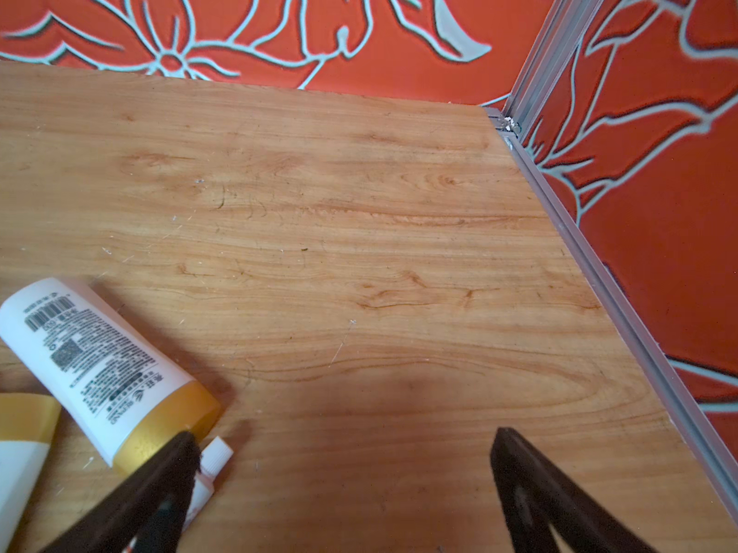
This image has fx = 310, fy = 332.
Find the real distance, not the image one, between pixel [28, 261] and the barcoded tube at [104, 363]. (in cm) Format: JSON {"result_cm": 11.2}
camera to the barcoded tube at [104, 363] distance pls
(in cm) Format: JSON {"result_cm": 13.7}
Which is farther from the spot the photo was taken from, pixel [649, 400] or pixel [1, 420]? Format: JSON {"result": "pixel [649, 400]"}
distance camera pixel [668, 360]
(in cm) Format: JSON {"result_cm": 26.7}
